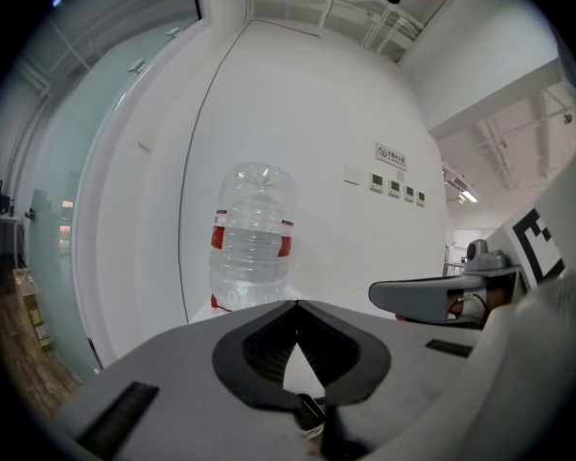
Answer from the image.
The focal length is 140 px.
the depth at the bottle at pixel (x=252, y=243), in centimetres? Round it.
36
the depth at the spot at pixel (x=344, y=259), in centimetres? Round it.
66
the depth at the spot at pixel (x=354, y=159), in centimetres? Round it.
67
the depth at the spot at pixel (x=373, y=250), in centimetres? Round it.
68
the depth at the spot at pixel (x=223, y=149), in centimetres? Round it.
58
